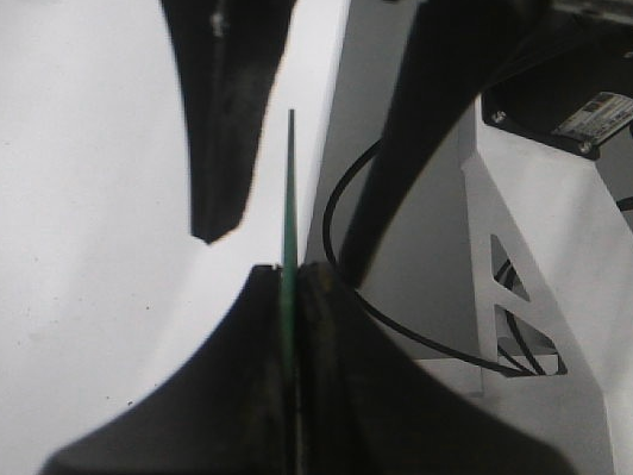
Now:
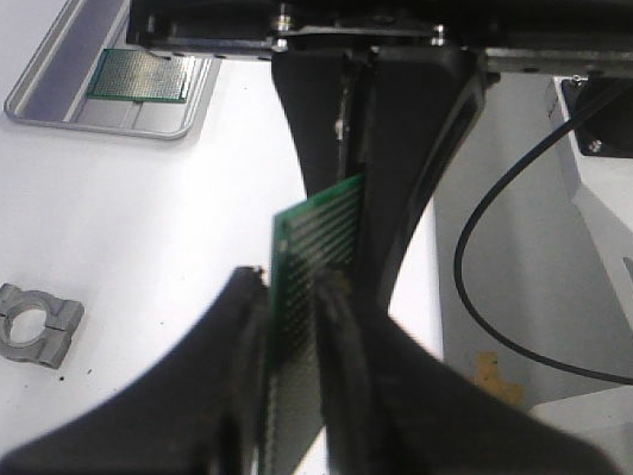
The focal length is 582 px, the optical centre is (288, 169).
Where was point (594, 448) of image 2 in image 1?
on the gripper
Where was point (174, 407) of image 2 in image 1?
on the gripper
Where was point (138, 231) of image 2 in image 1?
out of view
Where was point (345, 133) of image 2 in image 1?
moved
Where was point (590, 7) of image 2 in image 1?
moved
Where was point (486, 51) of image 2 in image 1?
moved
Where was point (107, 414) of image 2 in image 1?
on the gripper
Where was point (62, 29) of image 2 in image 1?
out of view
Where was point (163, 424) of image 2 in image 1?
on the gripper
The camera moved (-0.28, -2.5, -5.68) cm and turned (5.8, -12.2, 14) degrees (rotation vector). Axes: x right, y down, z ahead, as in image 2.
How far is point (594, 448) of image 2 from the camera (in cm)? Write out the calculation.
Same point in image 1: it moves with the camera, so can't triangulate
Depth by eye ≈ 6.0 cm
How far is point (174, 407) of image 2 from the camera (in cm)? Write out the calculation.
Same point in image 1: it moves with the camera, so can't triangulate
Depth by eye ≈ 6.8 cm
